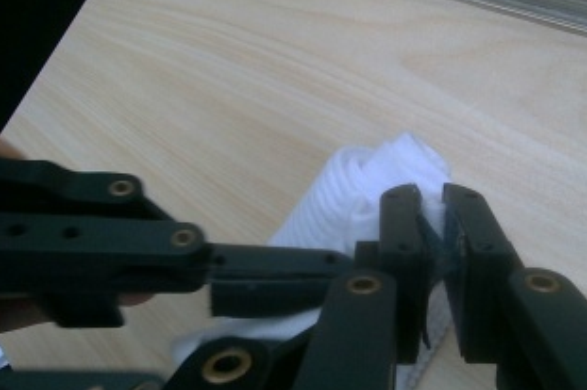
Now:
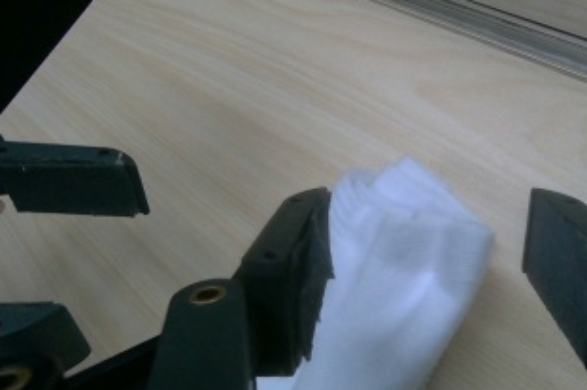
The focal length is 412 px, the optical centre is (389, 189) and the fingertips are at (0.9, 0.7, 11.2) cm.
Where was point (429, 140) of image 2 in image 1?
[415, 114]
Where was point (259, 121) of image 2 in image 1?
[244, 109]
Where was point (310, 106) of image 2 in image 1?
[293, 89]
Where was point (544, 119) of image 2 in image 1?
[539, 81]
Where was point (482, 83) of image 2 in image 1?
[469, 48]
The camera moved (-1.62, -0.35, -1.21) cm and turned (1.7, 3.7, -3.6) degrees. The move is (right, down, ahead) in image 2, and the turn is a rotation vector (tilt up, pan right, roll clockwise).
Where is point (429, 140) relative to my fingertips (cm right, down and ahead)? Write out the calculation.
Match in image 1: (415, 114)
Lens distortion: small
Corrected for the turn = (415, 114) rotated by (-1.7, -3.7, 3.6) degrees = (393, 128)
Disparity in x = 393 − 429 = -36 px
Pixels from centre = 393 − 389 = 4 px
Depth = (focal length × move right − pixels from centre × move ahead) ÷ disparity = (412 × (-1.62) − 4 × (-1.21)) ÷ (-36) = (-667.44 − (-4.84)) ÷ (-36) = -662.6 ÷ (-36) = 18.4 cm
Right of the camera = (x − centre x) × depth ÷ focal length = (429 − 389) × 18.4 ÷ 412 = 1.8 cm
Down from the camera = (y − centre y) × depth ÷ focal length = (140 − 189) × 18.4 ÷ 412 = -2.2 cm
From the fingertips = (right, down, depth) − fingertips = (1.8, -2.2, 18.4) − (0.9, 0.7, 11.2) = (0.9, -2.9, 7.2) cm
If I closed now, would that point be between the fingertips? no
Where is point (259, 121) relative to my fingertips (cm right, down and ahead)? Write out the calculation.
Match in image 1: (244, 109)
Lens distortion: small
Corrected for the turn = (244, 109) rotated by (-1.7, -3.7, 3.6) degrees = (219, 110)
Disparity in x = 219 − 259 = -40 px
Pixels from centre = 219 − 389 = -170 px
Depth = (focal length × move right − pixels from centre × move ahead) ÷ disparity = (412 × (-1.62) − (-170) × (-1.21)) ÷ (-40) = (-667.44 − 205.7) ÷ (-40) = -873.14 ÷ (-40) = 21.8 cm
Right of the camera = (x − centre x) × depth ÷ focal length = (259 − 389) × 21.8 ÷ 412 = -6.9 cm
Down from the camera = (y − centre y) × depth ÷ focal length = (121 − 189) × 21.8 ÷ 412 = -3.6 cm
From the fingertips = (right, down, depth) − fingertips = (-6.9, -3.6, 21.8) − (0.9, 0.7, 11.2) = (-7.8, -4.3, 10.6) cm
If I closed now, would that point be between the fingertips? no
